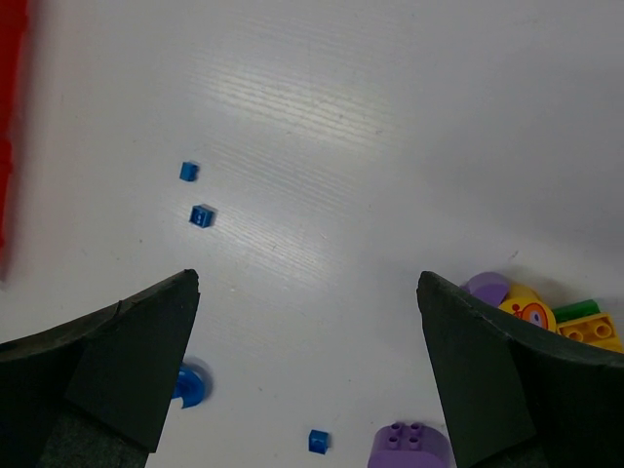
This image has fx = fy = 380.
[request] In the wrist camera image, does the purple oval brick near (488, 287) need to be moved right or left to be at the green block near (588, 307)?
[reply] right
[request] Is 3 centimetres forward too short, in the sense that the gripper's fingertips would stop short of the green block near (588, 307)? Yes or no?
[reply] yes
